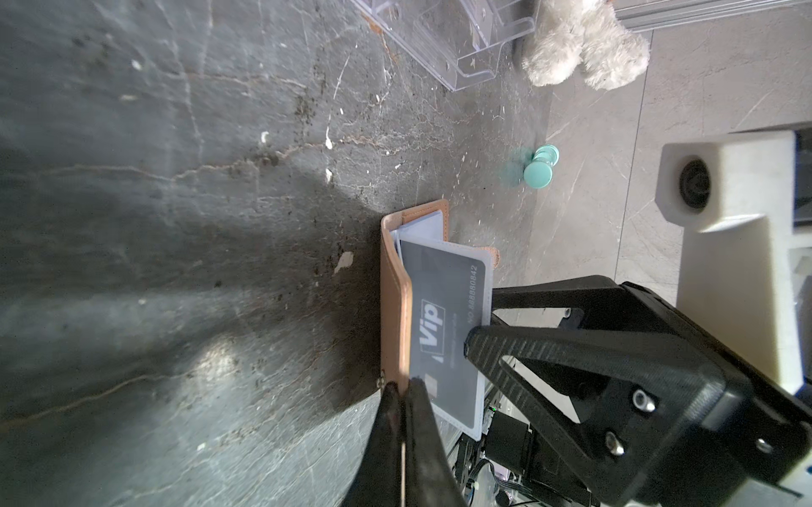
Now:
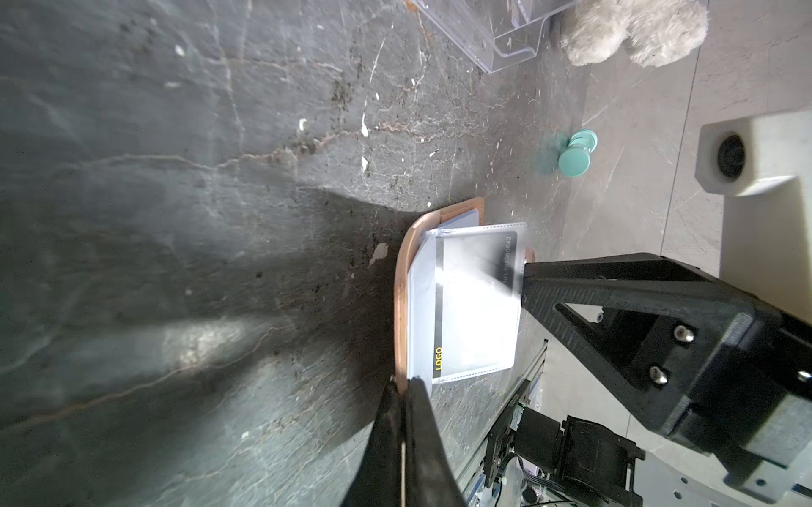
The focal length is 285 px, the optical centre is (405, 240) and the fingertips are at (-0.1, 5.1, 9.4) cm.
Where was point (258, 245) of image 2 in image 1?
[217, 254]
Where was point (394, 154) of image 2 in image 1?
[359, 166]
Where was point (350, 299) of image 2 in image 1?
[314, 307]
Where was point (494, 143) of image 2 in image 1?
[460, 156]
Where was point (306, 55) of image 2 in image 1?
[269, 71]
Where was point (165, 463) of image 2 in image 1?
[112, 478]
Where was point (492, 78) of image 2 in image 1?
[457, 95]
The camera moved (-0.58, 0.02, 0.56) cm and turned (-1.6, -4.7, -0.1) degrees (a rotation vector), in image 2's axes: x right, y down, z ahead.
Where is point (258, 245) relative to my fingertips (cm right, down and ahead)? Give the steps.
Match in image 1: (217, 254)
Lens distortion: small
Without the rotation = (217, 254) rotated by (1.6, 4.7, 0.1) degrees = (249, 245)
Shift in x = 249 - 258 = -9 px, too small to triangulate
Depth by eye ≈ 8.7 cm
Right of the camera = (x - centre x) * depth / focal length = (258 - 405) * 8.7 / 285 = -4.5 cm
Down from the camera = (y - centre y) * depth / focal length = (245 - 240) * 8.7 / 285 = 0.2 cm
Offset = (right, down, depth) - fingertips = (-4.5, 0.2, 8.7) - (-0.1, 5.1, 9.4) = (-4.4, -4.9, -0.7) cm
Between the fingers? no
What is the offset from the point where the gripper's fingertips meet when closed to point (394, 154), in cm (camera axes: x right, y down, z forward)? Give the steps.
Match in image 1: (359, 166)
Lens distortion: small
Without the rotation = (359, 166) rotated by (1.6, 4.7, 0.1) degrees = (383, 158)
Shift in x = 383 - 394 = -11 px
Pixels from centre = 383 - 405 = -22 px
Depth = (focal length * move right - pixels from centre * move ahead) / shift = (285 * (-0.58) - (-22) * 0.56) / (-11) = (-165.3 - (-12.32)) / (-11) = -152.98 / (-11) = 13.9 cm
Right of the camera ≈ -0.6 cm
Down from the camera ≈ -3.9 cm
Offset = (right, down, depth) - fingertips = (-0.6, -3.9, 13.9) - (-0.1, 5.1, 9.4) = (-0.5, -9.0, 4.5) cm
Between the fingers? no
